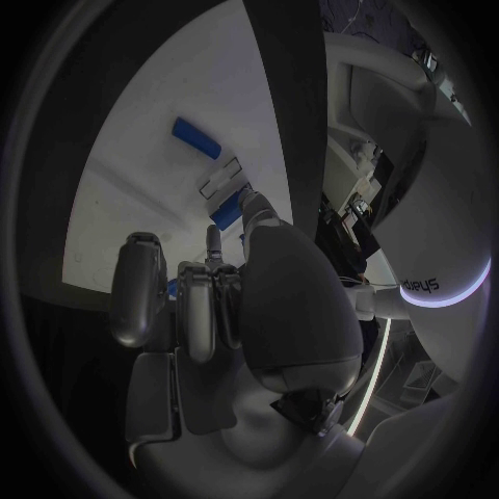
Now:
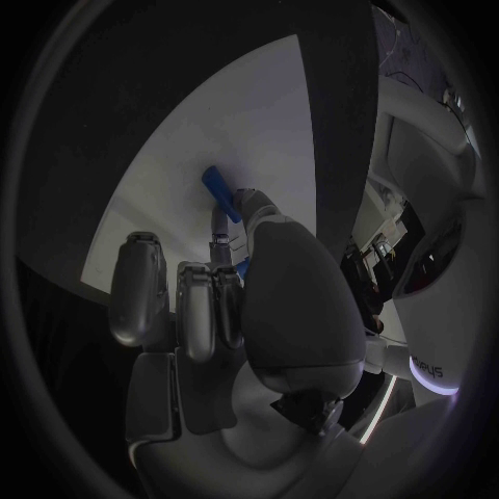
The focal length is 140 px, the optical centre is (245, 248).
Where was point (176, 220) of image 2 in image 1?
[148, 176]
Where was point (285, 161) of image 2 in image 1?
[244, 104]
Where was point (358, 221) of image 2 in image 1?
[332, 185]
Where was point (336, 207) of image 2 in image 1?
[302, 151]
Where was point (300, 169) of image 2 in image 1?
[260, 111]
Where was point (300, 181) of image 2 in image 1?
[262, 122]
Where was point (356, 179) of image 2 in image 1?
[317, 121]
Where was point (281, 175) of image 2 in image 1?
[242, 117]
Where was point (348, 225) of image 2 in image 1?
[319, 172]
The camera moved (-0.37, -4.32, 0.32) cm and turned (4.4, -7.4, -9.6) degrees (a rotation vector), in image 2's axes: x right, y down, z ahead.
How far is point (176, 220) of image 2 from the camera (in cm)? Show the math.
Match in image 1: (148, 176)
Lens distortion: too large to triangulate
Depth by eye ≈ 13.1 cm
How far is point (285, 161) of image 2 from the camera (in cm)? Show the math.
Match in image 1: (244, 104)
Lens distortion: too large to triangulate
Depth by eye ≈ 11.9 cm
